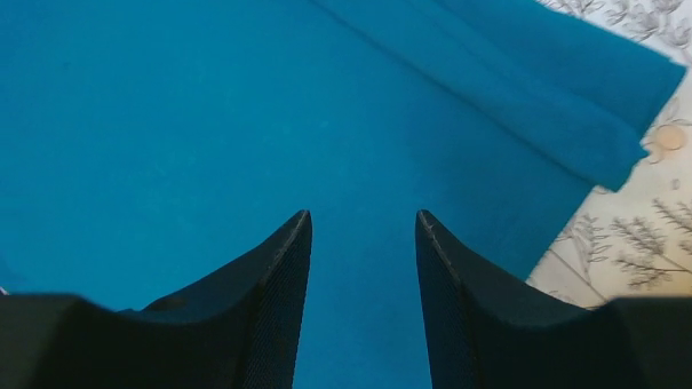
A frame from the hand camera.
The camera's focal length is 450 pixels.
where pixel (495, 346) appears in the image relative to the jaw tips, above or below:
below
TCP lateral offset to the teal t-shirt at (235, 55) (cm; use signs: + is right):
-8.0
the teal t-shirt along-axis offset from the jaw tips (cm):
14.6
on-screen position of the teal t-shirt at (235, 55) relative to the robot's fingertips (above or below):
above
